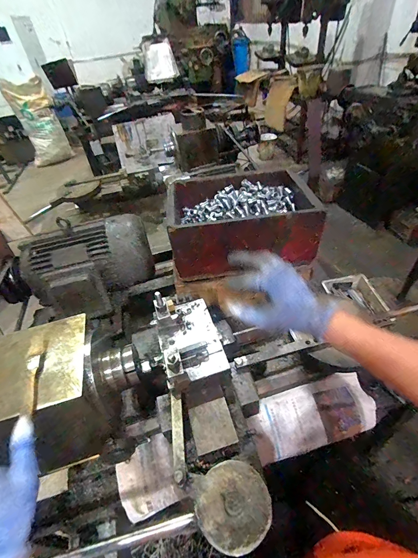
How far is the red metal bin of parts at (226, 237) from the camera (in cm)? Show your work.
Edge pixels: (167, 233), (326, 212)
True span ≈ 41.9 cm
Span in pixels = √((326 - 167)² + (233 - 212)²) = 160 px
Focal length ≈ 280 px
Depth = focal length × true span / span in pixels = 280 × 41.9 / 160 = 73.3 cm
